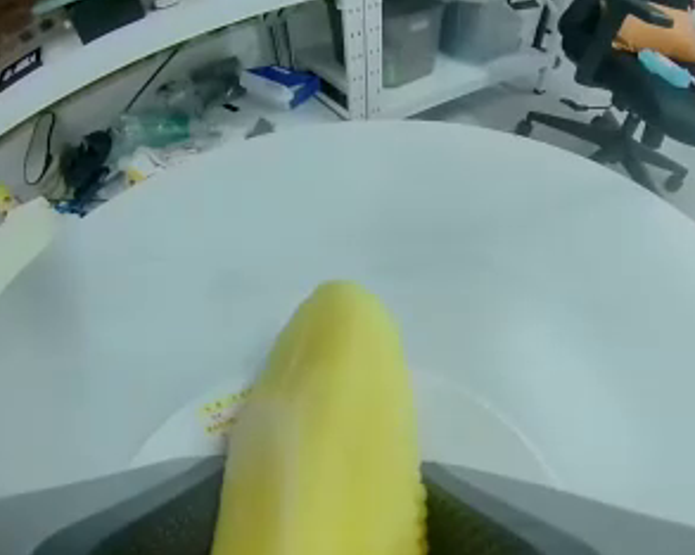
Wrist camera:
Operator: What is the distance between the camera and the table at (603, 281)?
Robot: It's 14.5cm away.
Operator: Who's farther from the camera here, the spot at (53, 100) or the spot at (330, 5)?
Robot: The spot at (330, 5) is further away.
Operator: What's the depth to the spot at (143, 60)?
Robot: Approximately 91.7cm.
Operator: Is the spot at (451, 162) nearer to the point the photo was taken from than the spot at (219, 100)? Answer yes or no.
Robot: Yes
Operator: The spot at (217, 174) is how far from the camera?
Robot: The spot at (217, 174) sits about 18.0cm away.
